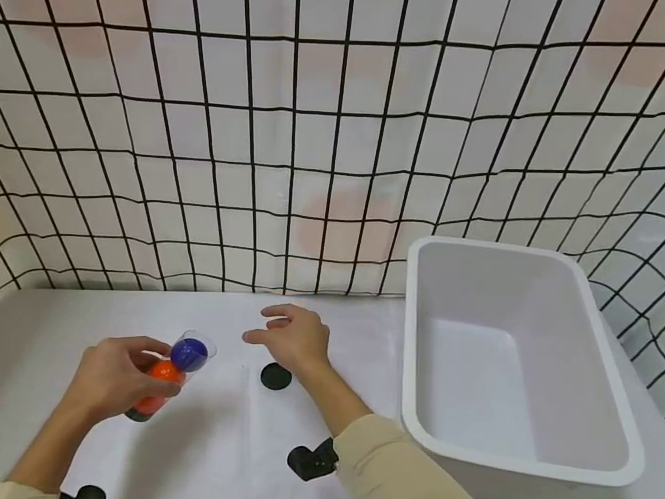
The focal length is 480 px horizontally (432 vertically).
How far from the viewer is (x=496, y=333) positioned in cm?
77.7

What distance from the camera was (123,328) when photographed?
737 mm

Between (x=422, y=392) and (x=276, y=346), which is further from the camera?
(x=422, y=392)

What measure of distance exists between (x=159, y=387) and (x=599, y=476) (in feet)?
1.423

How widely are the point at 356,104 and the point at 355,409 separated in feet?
1.195

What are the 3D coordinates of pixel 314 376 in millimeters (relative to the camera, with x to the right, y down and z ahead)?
(-19, 143, 487)

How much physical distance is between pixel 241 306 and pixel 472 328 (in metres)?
0.370

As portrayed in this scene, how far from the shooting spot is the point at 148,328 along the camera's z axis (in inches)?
29.17

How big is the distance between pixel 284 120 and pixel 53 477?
1.499 ft

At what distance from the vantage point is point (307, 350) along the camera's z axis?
50.9cm

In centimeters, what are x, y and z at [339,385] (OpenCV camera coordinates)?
(0.7, 15.0, 48.1)

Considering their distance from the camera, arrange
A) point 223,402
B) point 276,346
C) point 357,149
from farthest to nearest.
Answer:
1. point 223,402
2. point 357,149
3. point 276,346

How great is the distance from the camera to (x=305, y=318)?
57.8 centimetres

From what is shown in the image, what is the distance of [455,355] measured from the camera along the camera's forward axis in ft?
2.518

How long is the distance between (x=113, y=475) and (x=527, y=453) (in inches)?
20.95

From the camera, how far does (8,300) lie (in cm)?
75.5

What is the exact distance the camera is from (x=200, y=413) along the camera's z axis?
0.646 m

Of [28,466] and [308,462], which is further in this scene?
[308,462]

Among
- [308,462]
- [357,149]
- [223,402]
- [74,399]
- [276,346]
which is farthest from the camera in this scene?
[223,402]

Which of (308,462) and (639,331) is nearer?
(308,462)

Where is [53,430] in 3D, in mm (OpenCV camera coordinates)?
(-235, 170, 385)

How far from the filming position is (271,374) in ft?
2.243

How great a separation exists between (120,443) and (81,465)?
5.2 cm
